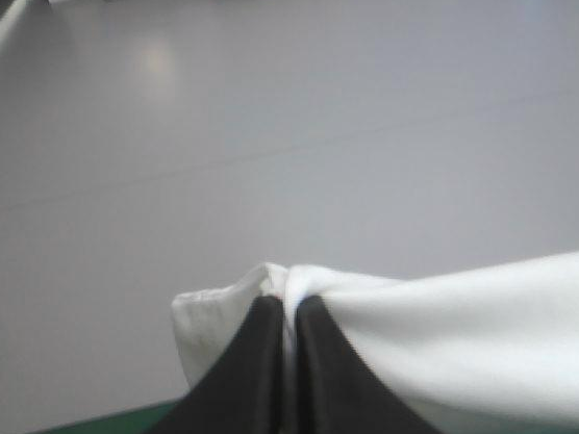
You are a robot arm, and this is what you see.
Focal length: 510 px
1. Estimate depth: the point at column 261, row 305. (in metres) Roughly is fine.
~0.11 metres
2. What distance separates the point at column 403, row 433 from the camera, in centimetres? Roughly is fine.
~7 centimetres
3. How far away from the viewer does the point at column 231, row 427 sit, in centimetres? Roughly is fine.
~7 centimetres
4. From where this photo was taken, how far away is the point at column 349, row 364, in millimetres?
~87 millimetres
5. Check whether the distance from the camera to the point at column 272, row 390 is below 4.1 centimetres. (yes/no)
no
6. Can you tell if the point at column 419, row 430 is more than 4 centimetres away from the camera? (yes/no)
yes
